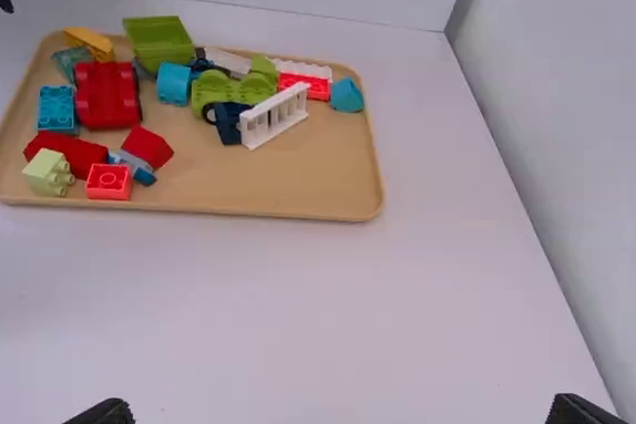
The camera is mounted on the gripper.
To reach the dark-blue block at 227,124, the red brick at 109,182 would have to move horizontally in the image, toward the right.
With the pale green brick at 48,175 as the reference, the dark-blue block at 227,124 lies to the right in the picture.
